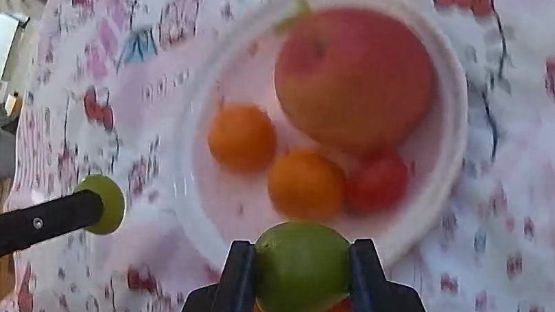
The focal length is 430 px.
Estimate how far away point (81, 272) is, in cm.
32.2
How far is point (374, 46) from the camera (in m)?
0.19
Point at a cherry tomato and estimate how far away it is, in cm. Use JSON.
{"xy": [378, 183], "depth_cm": 21.2}
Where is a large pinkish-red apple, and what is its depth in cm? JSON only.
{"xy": [355, 75], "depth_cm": 18.9}
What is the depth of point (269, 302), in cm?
12.3
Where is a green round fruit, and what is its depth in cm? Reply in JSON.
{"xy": [302, 258], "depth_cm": 12.0}
